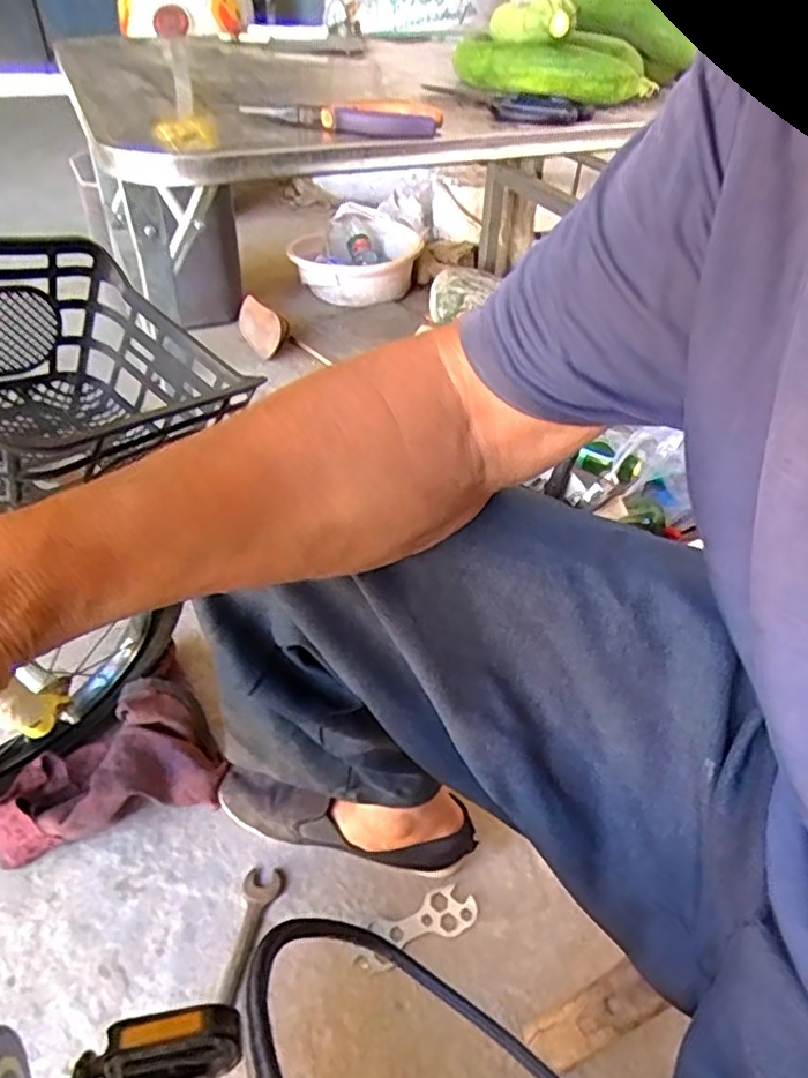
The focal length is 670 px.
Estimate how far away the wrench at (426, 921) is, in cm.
62.4
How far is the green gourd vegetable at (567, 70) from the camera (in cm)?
74.1
